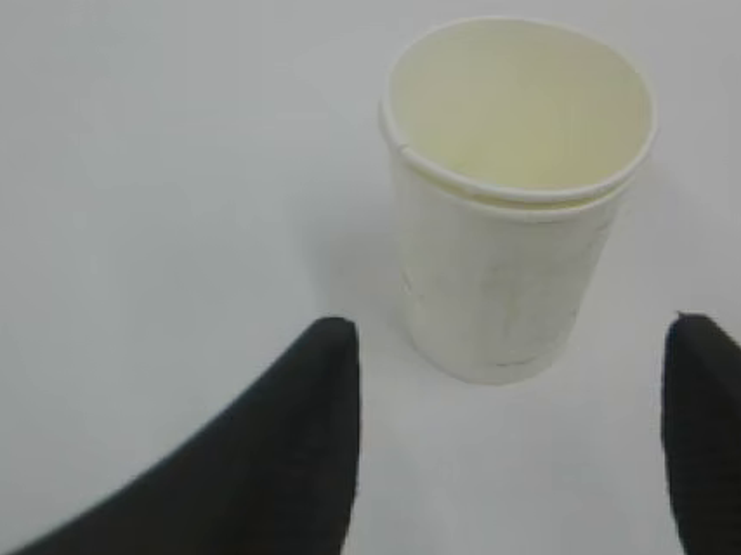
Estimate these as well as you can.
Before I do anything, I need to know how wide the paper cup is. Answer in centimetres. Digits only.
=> 6.0
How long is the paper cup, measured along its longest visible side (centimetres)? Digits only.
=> 10.3
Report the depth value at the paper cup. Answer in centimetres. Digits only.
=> 25.6
